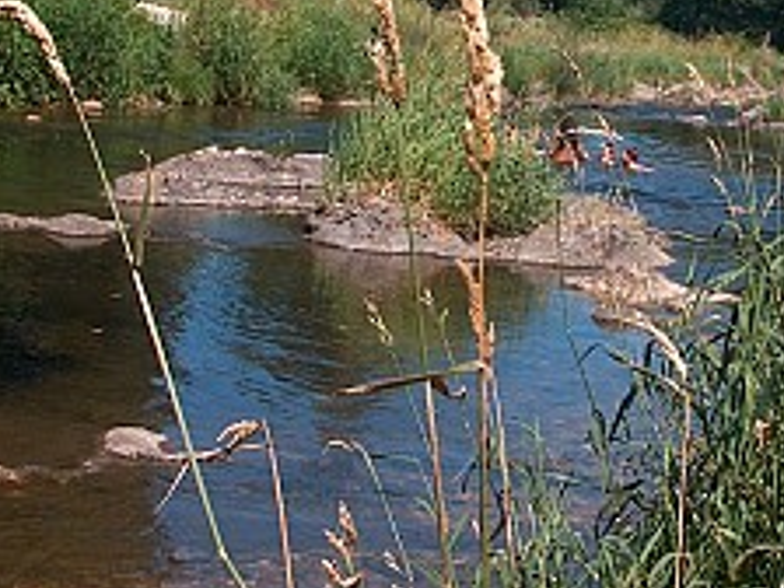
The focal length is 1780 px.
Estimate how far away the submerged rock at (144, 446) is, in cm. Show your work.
Edge pixels: (101, 448), (178, 453)
Physical span ≈ 33.4 cm
Apparent span = √((178 − 101)² + (453 − 448)²) = 77 px
Distance = focal length × physical span ÷ apparent span = 1780 × 33.4 ÷ 77 = 772.1 cm
